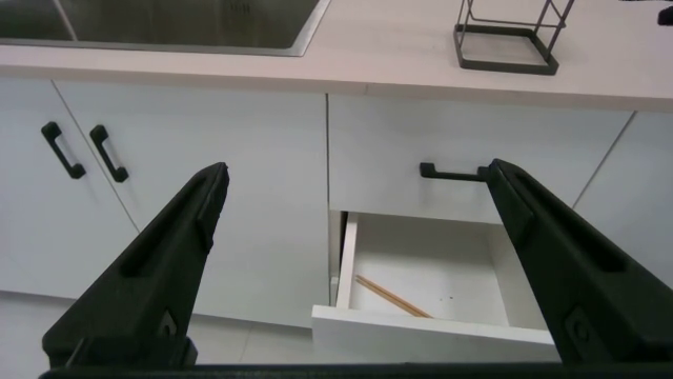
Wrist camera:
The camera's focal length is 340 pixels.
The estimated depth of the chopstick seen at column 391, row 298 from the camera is 25 inches.
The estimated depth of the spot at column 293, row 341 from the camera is 34 inches.
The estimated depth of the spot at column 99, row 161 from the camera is 21 inches.
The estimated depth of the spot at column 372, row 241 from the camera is 28 inches.
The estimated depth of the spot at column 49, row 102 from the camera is 19 inches.
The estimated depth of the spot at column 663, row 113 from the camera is 16 inches.
